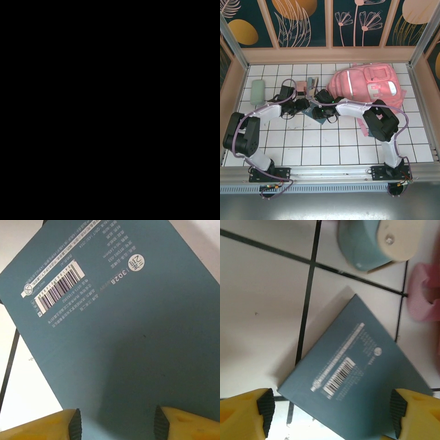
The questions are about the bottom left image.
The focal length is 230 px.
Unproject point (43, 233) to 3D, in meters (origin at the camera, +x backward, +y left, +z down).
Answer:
(-0.113, 0.033, -0.048)

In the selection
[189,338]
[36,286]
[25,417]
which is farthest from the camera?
[25,417]

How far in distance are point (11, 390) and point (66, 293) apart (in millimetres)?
78

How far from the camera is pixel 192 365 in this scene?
8.8cm

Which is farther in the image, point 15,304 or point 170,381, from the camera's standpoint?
point 15,304

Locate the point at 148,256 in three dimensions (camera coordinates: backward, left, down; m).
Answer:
(-0.095, -0.016, -0.031)

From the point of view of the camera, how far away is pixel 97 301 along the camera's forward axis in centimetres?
10.4

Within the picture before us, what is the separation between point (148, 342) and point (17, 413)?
0.100 metres

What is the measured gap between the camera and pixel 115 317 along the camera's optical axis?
10.1 cm

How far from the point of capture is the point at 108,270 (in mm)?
101

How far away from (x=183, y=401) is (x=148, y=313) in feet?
0.127

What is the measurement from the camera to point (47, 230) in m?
0.112

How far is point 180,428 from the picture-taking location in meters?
0.070

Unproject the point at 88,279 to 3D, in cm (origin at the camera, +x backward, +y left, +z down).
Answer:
(-10.4, 1.0, -2.3)

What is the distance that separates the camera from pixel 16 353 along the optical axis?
0.460ft

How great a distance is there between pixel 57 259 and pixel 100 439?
0.088 meters

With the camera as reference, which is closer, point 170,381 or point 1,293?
point 170,381

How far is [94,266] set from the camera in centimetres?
10.3

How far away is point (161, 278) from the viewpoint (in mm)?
93

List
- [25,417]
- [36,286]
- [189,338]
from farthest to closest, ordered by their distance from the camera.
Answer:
[25,417]
[36,286]
[189,338]

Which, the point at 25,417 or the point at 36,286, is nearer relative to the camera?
the point at 36,286

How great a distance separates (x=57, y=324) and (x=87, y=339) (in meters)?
0.018
